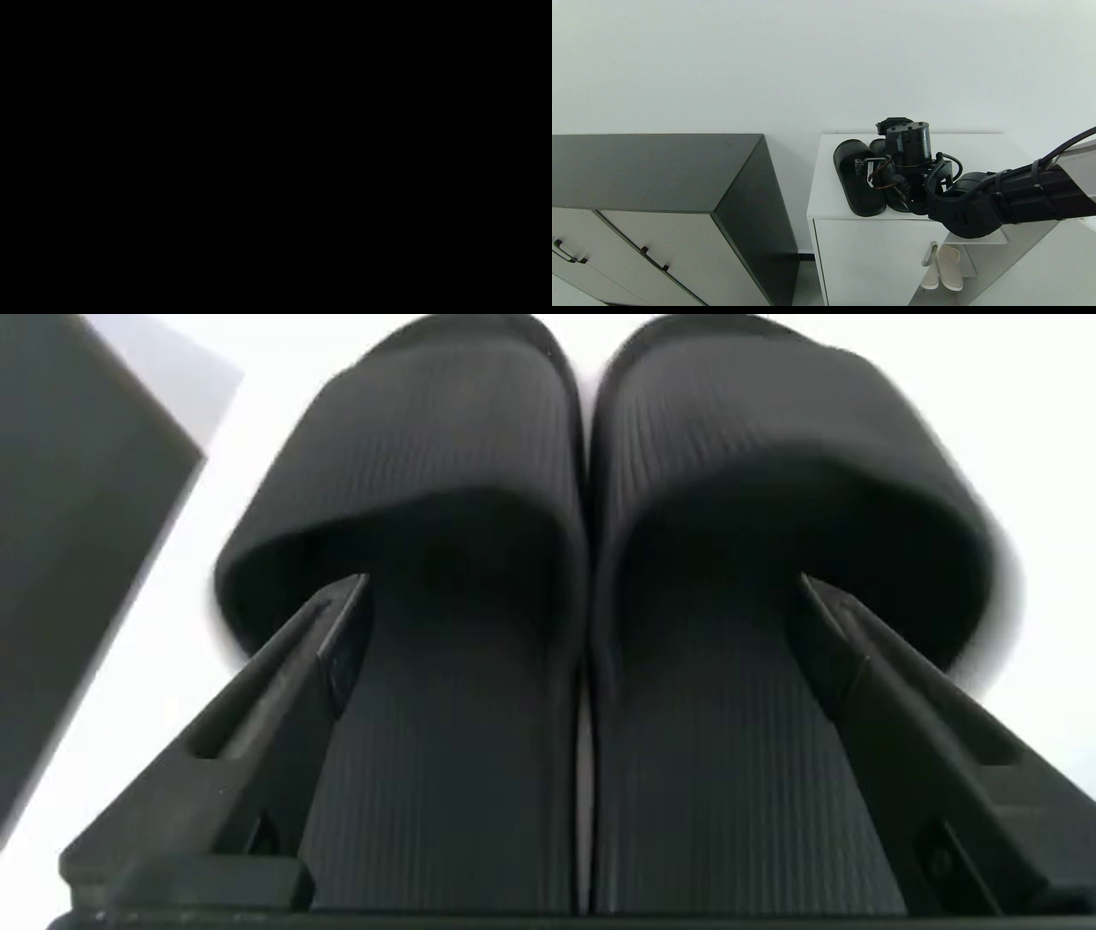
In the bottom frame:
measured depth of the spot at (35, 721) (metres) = 0.38
